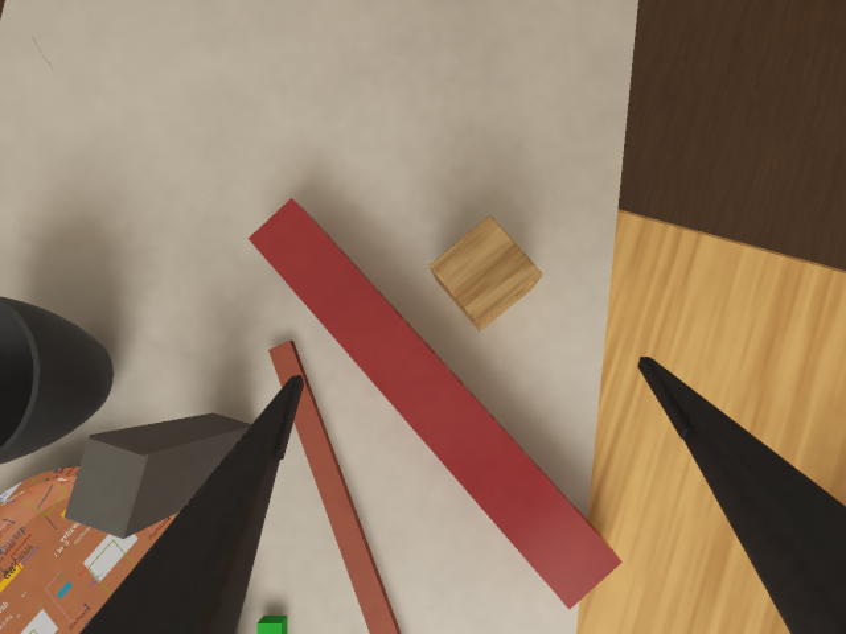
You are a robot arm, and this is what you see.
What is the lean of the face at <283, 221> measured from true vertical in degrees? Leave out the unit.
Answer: 90
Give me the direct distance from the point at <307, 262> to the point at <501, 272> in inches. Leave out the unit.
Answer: 3.3
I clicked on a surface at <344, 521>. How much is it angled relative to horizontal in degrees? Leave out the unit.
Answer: 0
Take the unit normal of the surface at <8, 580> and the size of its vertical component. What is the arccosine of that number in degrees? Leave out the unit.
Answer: 0
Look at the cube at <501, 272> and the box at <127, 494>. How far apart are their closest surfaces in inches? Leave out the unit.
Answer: 4.3
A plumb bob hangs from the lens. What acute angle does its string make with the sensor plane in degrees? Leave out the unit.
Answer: 81
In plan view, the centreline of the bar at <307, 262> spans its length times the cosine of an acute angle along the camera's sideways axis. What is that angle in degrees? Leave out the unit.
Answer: 48
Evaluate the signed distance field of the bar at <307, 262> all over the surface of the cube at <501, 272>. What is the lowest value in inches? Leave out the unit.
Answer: 0.8
